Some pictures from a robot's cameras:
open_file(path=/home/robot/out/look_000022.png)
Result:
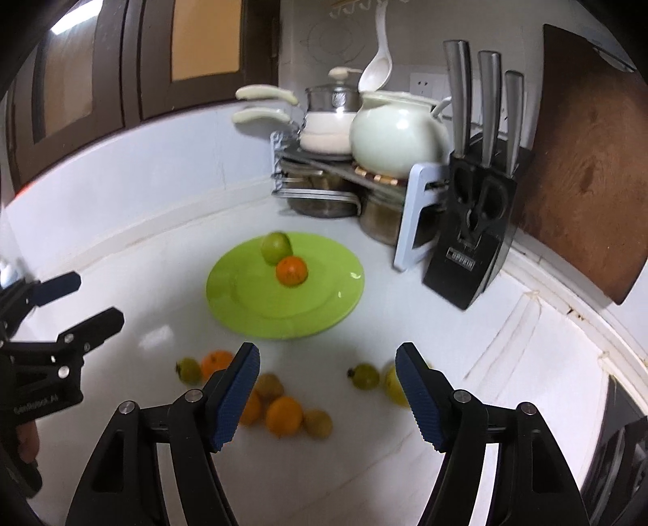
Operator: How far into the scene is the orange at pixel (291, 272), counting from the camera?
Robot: Approximately 12.8 in.
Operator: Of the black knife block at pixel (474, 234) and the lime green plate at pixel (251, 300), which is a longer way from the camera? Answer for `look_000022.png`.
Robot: The lime green plate.
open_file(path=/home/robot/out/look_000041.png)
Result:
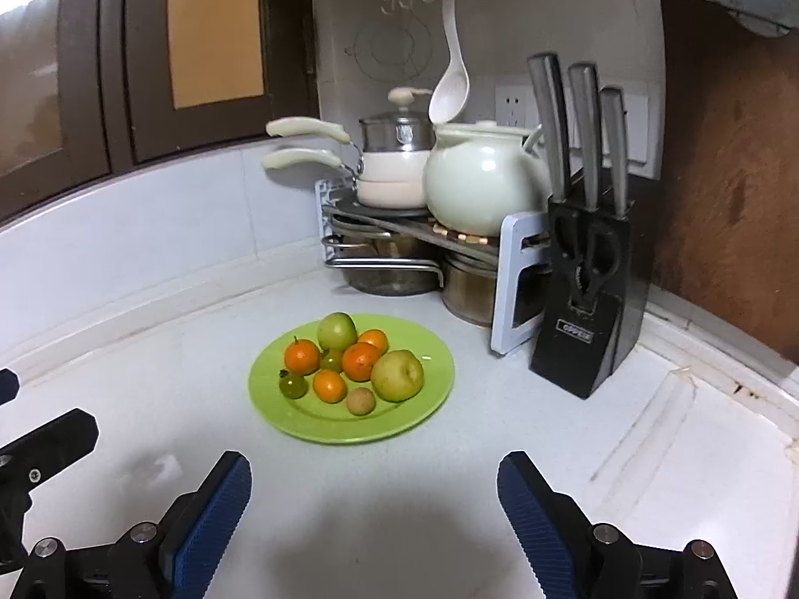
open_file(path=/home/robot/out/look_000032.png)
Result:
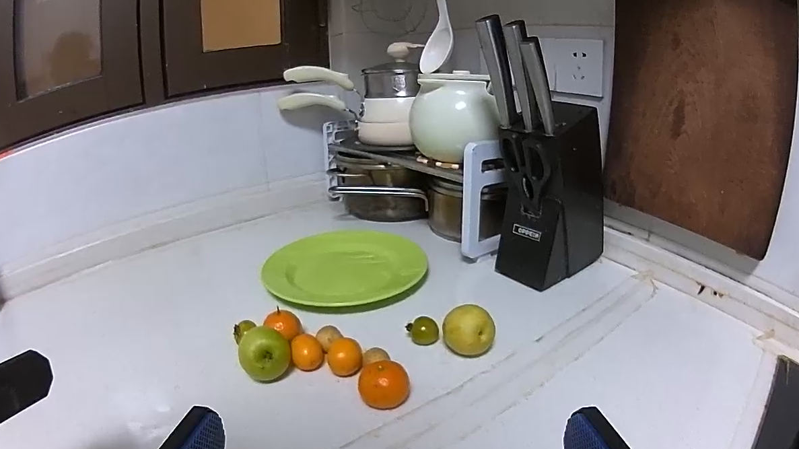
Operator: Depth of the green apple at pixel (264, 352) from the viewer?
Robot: Approximately 14.1 in.
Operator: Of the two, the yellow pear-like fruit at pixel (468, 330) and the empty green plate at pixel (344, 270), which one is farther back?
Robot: The empty green plate.
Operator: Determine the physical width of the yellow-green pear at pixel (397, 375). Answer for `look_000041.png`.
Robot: Approximately 2.0 in.
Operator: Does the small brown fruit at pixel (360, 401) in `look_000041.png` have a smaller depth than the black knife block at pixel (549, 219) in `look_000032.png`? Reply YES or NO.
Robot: YES.
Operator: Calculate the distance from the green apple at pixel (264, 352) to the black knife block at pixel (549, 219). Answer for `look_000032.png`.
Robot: Approximately 14.0 in.
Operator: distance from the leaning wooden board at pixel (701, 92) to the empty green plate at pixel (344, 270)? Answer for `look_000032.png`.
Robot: Approximately 21.3 in.
